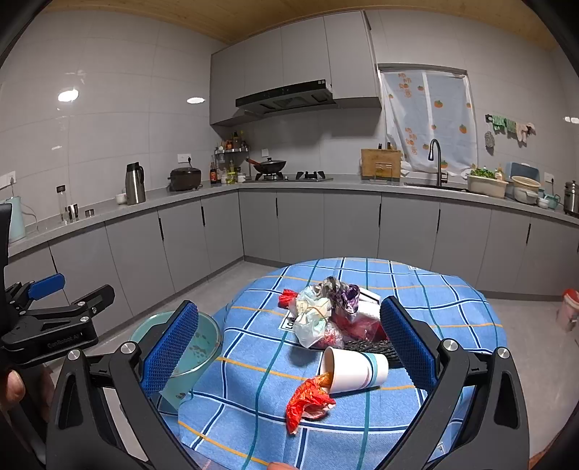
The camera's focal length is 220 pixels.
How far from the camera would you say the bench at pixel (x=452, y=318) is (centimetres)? The bench at pixel (x=452, y=318) sits about 36.5 centimetres away.
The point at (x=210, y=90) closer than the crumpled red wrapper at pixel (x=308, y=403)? no
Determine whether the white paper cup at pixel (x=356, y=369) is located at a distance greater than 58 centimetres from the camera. no
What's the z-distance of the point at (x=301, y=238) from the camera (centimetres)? The point at (x=301, y=238) sits about 181.9 centimetres away.
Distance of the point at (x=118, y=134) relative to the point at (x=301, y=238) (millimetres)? approx 1819 millimetres
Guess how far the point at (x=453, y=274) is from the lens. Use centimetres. I'd say 128.7 centimetres.
